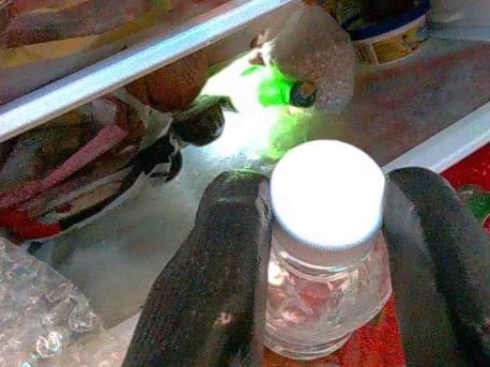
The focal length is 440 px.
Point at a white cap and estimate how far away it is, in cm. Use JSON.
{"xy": [327, 184], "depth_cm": 9.6}
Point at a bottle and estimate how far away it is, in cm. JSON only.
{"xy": [327, 275], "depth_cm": 10.6}
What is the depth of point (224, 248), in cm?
6.7
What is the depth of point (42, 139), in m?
0.464
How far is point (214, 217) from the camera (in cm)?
7.6
